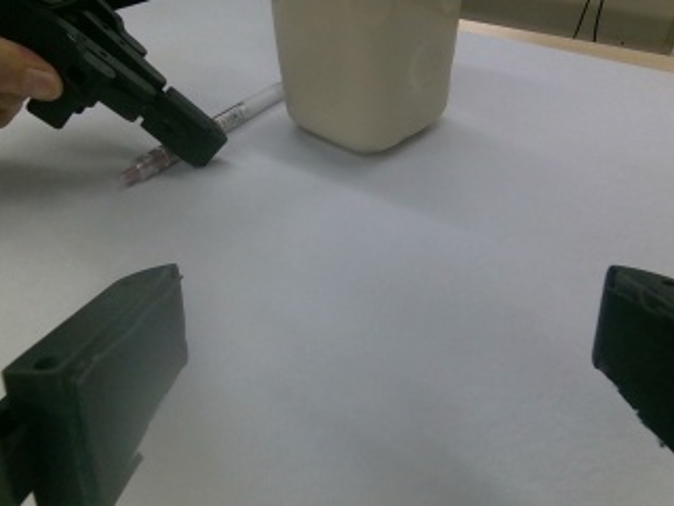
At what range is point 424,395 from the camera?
0.15 m

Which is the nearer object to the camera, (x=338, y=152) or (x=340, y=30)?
(x=340, y=30)

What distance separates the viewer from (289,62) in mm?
247

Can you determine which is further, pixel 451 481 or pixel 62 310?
pixel 62 310

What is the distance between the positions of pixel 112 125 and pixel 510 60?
296mm

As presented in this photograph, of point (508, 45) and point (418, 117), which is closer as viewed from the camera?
point (418, 117)

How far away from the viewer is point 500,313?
17.2cm

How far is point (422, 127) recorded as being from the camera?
26.5cm

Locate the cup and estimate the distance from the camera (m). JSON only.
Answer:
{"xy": [371, 64], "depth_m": 0.218}

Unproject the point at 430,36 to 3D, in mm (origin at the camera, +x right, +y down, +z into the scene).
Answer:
(47, -109, 228)

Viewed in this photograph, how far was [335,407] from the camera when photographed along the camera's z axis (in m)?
0.15

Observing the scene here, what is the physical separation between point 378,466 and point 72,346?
9.8 centimetres

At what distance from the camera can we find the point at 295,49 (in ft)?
0.78

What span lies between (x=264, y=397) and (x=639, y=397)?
0.357 feet

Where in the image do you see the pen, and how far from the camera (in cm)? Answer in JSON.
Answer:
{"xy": [245, 104], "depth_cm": 30.1}

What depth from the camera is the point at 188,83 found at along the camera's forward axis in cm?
34.9

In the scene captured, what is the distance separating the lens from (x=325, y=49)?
22.4cm

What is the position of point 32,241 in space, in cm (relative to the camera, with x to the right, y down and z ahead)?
(-14.4, -0.6, 21.9)
